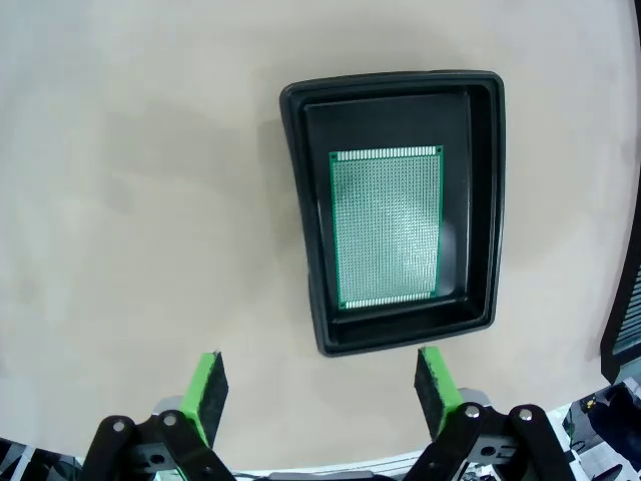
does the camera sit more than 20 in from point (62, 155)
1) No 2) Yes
1)
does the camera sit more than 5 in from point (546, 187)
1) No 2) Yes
2)
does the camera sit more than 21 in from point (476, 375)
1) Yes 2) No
2)
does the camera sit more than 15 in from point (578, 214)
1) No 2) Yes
1)
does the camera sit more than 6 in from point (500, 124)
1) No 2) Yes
2)
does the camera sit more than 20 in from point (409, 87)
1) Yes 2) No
2)
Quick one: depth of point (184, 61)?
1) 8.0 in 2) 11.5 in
1)
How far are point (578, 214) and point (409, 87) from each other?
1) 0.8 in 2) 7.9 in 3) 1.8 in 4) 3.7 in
2)
